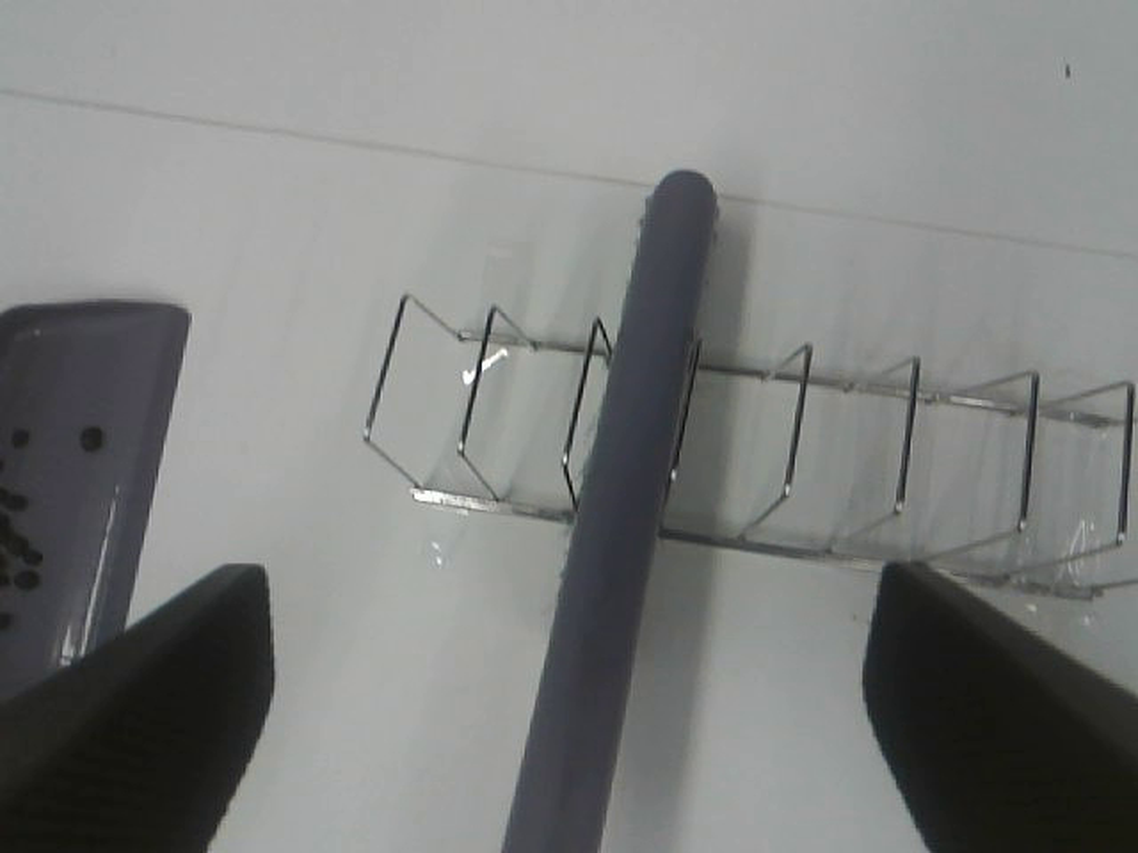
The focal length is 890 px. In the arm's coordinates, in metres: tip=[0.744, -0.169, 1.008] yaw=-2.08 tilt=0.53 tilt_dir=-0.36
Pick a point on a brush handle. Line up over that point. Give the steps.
Brush handle: at (625, 535)
Spot straight below the gripper: (605, 572)
Error right in the picture ≈ 0.007 m
Error up in the picture ≈ 0.013 m
Picture right, in the arm's axes = (cos(yaw), sin(yaw)) = (cos(-2.08), sin(-2.08)) = (-0.487, -0.873)
Picture up, in the arm's axes = (-sin(yaw), cos(yaw)) = (0.873, -0.487)
Move = error right × picture right + error up × picture up = 0.007 × (-0.487, -0.873) + 0.013 × (0.873, -0.487) = (0.008, -0.012) m
New position = tip + move = (0.744, -0.169) + (0.008, -0.012) = (0.752, -0.181) m
Distance to move = √(0.008² + (-0.012)²) = 0.014 m
Lined up before the move (within 0.02 m)? 0.014 < 0.02, so yes
